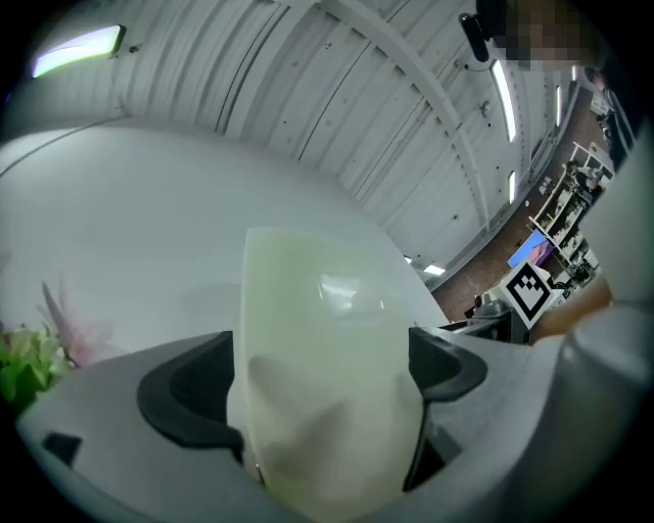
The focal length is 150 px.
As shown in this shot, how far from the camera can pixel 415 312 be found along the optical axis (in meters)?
0.47

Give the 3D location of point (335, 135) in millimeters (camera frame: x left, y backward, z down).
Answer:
(-76, -1173, -1130)

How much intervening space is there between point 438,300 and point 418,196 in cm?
430.7

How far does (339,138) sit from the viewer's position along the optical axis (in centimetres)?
120.4

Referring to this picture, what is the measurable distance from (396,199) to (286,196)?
1.84 meters

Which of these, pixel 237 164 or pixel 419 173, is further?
pixel 419 173

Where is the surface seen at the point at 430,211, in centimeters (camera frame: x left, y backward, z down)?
(-176.2, -227.8, -81.6)

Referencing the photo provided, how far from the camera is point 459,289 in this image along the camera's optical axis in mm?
4082

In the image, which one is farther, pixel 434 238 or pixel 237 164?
pixel 434 238

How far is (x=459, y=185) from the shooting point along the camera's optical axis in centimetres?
199.8

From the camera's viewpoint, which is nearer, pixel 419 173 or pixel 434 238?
pixel 419 173

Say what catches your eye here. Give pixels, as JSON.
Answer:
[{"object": "board", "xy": [323, 338]}]

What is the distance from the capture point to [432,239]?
2926 mm

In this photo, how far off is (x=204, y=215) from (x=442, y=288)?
611.8 centimetres

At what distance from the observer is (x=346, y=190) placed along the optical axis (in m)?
1.18

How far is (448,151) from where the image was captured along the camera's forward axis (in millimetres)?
1505

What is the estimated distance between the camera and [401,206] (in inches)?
80.16

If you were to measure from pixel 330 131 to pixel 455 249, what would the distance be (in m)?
4.60
